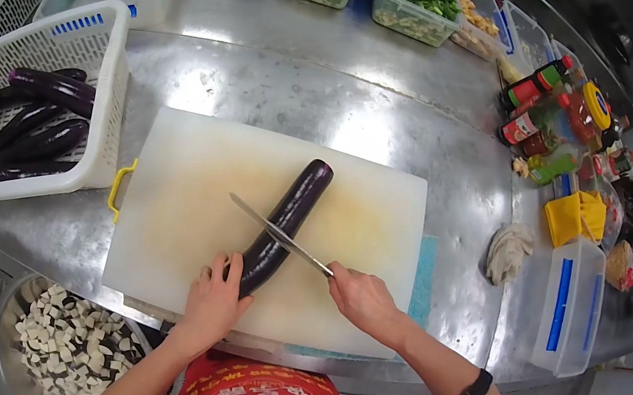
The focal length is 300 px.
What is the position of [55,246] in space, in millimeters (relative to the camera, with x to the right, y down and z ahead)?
(-496, 96, 416)

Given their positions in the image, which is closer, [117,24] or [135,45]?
[117,24]

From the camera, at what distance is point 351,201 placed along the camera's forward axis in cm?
53.0

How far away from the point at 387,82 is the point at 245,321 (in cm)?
58.4

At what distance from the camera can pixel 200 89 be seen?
0.550m

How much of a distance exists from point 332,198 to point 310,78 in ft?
0.872

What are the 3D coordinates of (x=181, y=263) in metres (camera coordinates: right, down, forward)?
(-0.216, 0.109, 0.450)

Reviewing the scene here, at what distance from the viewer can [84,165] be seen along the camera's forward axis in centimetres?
30.8

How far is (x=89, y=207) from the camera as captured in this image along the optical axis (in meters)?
0.444

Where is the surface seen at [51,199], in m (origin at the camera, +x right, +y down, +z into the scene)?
(-0.522, 0.001, 0.432)

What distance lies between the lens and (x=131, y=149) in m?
0.491

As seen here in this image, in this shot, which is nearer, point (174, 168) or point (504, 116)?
point (174, 168)

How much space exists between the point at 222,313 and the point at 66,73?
599 mm

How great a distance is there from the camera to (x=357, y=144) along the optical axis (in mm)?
593

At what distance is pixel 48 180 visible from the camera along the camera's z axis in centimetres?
29.6

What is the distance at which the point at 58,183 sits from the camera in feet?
0.984

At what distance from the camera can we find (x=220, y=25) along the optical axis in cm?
60.1

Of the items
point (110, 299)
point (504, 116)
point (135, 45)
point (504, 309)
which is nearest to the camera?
point (110, 299)

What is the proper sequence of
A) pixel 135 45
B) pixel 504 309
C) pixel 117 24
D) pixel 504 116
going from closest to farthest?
1. pixel 117 24
2. pixel 135 45
3. pixel 504 309
4. pixel 504 116

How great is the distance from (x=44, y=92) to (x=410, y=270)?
2.751ft

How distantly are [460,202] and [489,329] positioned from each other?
311mm

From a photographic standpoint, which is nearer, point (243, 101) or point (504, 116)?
point (243, 101)

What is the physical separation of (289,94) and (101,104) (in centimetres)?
36.1
